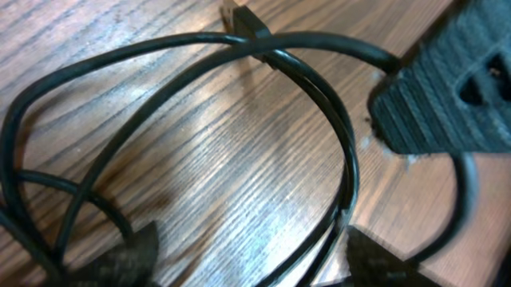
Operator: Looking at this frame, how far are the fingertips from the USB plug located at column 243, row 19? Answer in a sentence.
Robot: The straight-line distance between the gripper tips and the USB plug located at column 243, row 19 is 99 millimeters.
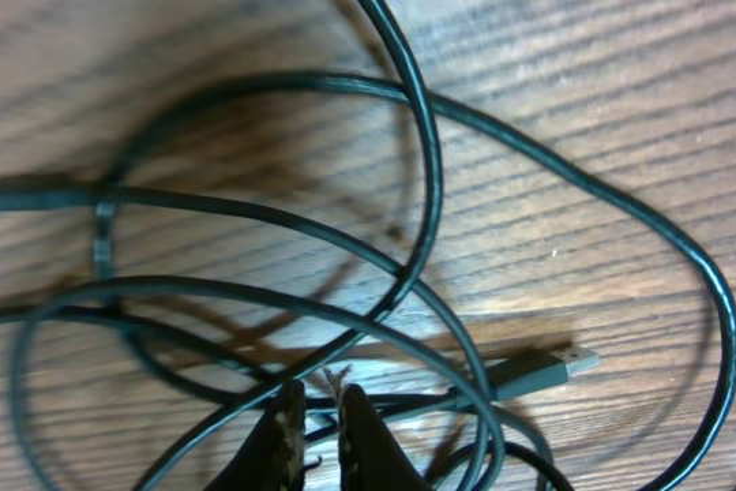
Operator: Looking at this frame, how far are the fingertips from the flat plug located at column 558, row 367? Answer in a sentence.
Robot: The straight-line distance between the gripper tips and the flat plug located at column 558, row 367 is 97 millimeters.
